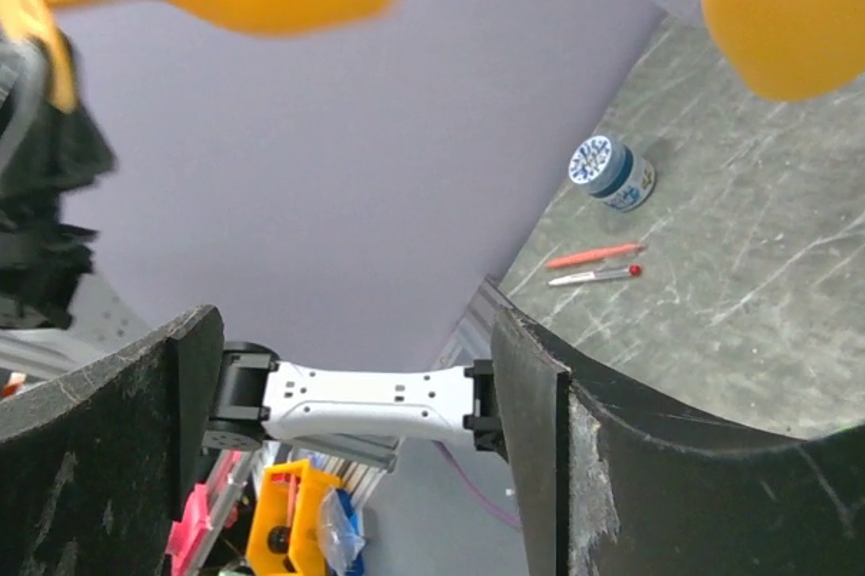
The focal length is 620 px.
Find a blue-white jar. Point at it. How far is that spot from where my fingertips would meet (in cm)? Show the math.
Where the fingertips would meet: at (356, 323), depth ≈ 14.9 cm
Blue-white jar: at (611, 170), depth ≈ 65.4 cm
Ahead = object depth − fingertip depth = 65.4 − 14.9 = 50.5 cm
Right of the fingertips ≈ 25.0 cm
Down from the fingertips ≈ -9.8 cm
Total distance = √(ahead² + right² + down²) = √(50.5² + 25.0² + (-9.8)²) = 57.2 cm
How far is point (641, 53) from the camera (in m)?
0.780
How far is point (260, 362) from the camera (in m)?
0.593
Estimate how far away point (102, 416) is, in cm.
8.6
